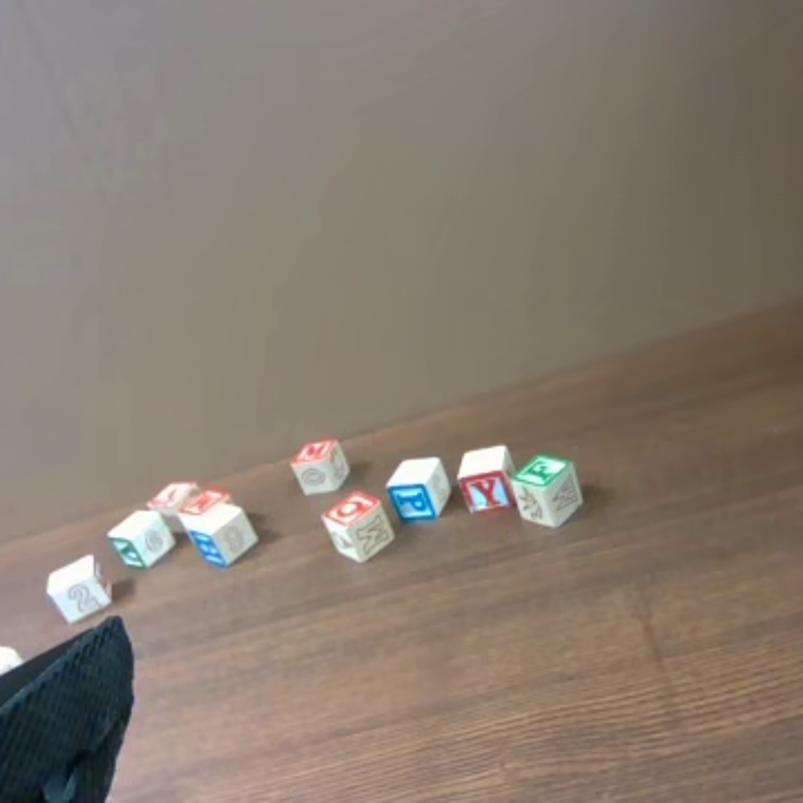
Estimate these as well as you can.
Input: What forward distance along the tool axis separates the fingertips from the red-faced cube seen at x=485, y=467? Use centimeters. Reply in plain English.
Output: Close to 33.2 cm.
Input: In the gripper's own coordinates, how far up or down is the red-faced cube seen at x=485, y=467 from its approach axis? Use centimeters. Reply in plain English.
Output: It's 16.1 cm down in the gripper's frame.
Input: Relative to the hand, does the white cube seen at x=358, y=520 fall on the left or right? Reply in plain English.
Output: Looks like left.
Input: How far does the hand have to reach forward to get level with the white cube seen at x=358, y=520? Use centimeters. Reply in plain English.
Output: 31.1 cm in the pointing direction.
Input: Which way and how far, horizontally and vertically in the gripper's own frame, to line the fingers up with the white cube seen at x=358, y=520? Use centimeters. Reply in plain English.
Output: Go 8.0 cm left and 18.8 cm down.
